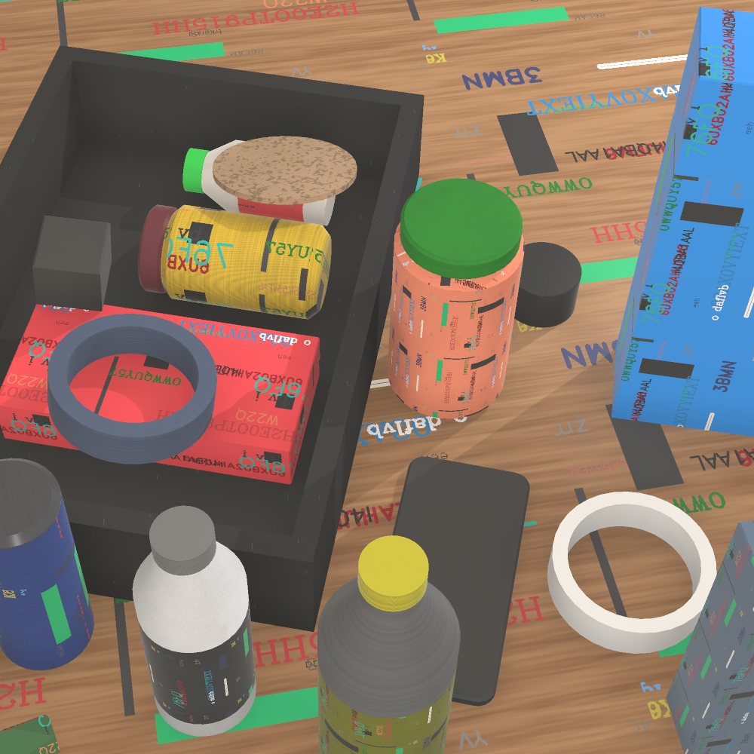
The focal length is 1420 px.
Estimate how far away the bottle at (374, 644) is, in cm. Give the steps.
Real size ≈ 6.4 cm
Edges: (317, 644), (459, 644)
Apparent size = 459 - 317 = 142 px
Distance from the camera = focal length × real size / apparent size = 1420 × 6.4 / 142 = 64.0 cm
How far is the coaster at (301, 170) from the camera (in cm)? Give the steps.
Real size ≈ 9.4 cm
Edges: (213, 170), (356, 170)
Apparent size = 356 - 213 = 143 px
Distance from the camera = focal length × real size / apparent size = 1420 × 9.4 / 143 = 93.3 cm
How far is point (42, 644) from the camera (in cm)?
75.6
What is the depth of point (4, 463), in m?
0.71
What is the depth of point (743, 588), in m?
0.65
